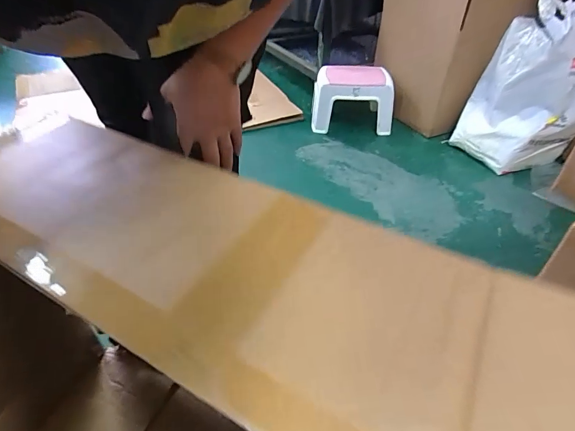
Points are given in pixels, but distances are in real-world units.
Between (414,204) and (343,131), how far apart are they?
0.475m

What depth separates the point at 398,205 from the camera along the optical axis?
3.877 feet

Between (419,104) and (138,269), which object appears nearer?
(138,269)

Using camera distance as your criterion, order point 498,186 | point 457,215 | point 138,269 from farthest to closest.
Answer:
point 498,186 > point 457,215 > point 138,269

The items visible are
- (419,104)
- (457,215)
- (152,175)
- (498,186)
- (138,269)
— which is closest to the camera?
(138,269)

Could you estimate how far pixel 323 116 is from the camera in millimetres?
1495

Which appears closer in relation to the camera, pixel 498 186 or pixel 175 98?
pixel 175 98

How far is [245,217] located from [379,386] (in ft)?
0.548

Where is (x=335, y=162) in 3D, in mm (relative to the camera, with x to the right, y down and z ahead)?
(180, -200, 1372)

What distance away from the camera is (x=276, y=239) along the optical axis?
0.305 meters

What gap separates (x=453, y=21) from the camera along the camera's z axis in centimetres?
125.4

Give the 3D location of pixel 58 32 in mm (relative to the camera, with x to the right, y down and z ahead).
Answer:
(-159, -127, 252)

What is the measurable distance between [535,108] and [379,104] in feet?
1.761

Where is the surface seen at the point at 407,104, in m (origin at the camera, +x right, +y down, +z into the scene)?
(0.492, -0.455, 1.494)

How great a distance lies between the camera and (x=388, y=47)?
1.530 meters

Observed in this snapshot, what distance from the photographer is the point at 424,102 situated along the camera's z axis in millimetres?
1439

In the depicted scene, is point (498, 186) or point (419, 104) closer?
point (498, 186)

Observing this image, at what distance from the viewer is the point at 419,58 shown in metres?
1.411

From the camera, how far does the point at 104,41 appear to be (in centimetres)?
27.5

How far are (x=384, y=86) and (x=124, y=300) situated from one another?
1.402 m

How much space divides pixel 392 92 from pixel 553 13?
0.543 m

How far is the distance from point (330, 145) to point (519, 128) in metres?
0.664

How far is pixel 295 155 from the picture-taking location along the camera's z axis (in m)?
1.406
